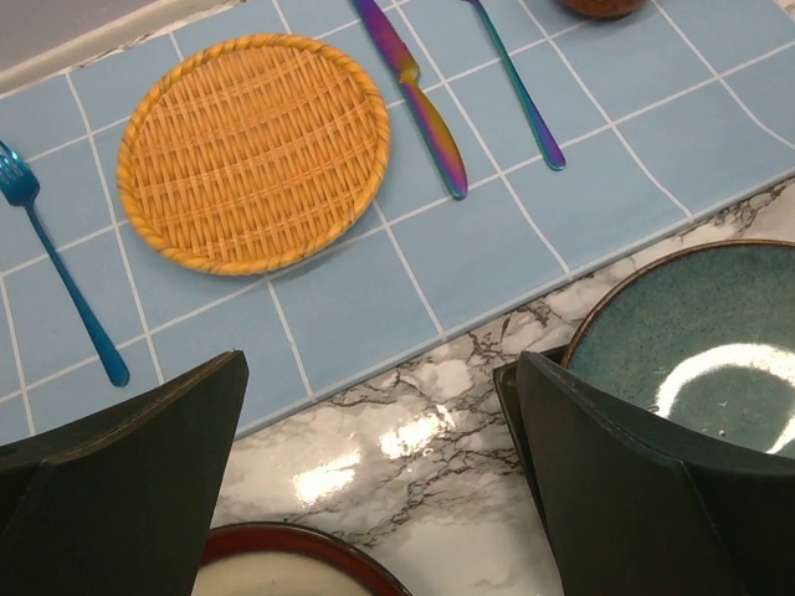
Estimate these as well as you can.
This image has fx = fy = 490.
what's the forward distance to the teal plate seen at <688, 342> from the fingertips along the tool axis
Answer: 6 centimetres
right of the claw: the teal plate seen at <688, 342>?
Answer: yes
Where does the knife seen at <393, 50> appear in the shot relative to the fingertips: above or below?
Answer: above
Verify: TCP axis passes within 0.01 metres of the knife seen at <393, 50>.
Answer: no
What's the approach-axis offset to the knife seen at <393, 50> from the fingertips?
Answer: 28 centimetres
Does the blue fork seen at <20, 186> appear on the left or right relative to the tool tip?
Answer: left
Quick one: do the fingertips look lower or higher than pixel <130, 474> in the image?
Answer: higher
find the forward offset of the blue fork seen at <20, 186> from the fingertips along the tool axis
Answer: 19 centimetres
